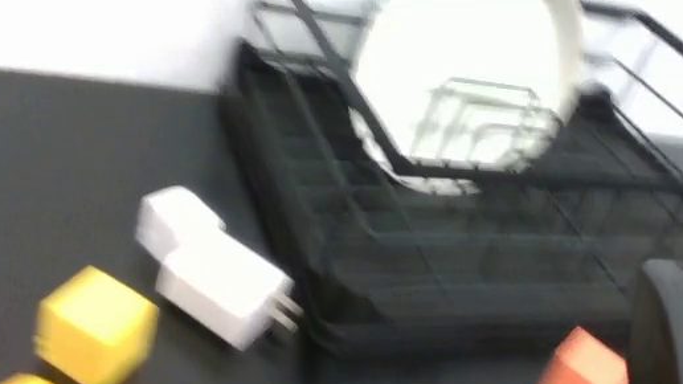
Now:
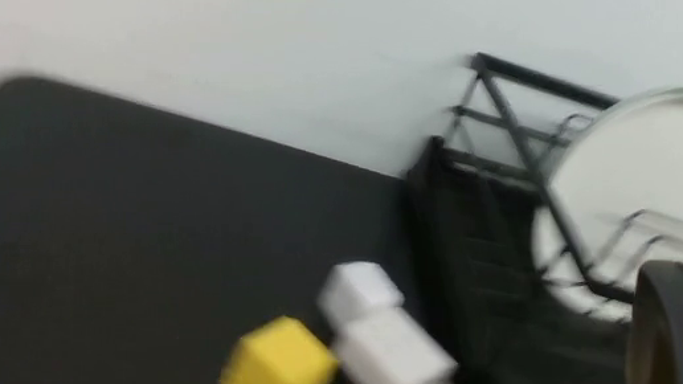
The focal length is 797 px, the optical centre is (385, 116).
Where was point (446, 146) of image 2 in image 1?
[251, 45]
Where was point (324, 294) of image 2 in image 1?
[139, 229]
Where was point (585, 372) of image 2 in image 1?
[420, 245]
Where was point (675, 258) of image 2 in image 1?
[490, 116]
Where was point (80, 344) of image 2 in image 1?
out of view
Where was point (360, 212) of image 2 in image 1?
[168, 134]
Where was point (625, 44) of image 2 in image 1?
out of view
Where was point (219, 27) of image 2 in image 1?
out of view
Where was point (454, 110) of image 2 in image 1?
[251, 7]
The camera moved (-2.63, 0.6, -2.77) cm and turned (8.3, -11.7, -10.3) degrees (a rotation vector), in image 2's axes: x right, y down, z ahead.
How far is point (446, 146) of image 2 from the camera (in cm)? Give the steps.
In image 1: (251, 45)
Lens distortion: small
Corrected for the turn = (251, 45) rotated by (-8.3, 11.7, 10.3) degrees = (419, 153)
Disparity in x = 419 - 446 = -27 px
Pixels from centre = 419 - 385 = 34 px
Depth = (focal length × move right - pixels from centre × move ahead) / disparity = (797 × (-2.63) - 34 × (-2.77)) / (-27) = (-2096.11 - (-94.18)) / (-27) = -2001.93 / (-27) = 74.1 cm
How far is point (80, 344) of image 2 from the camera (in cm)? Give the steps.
In image 1: out of view, so can't triangulate
Depth ≈ 42.3 cm
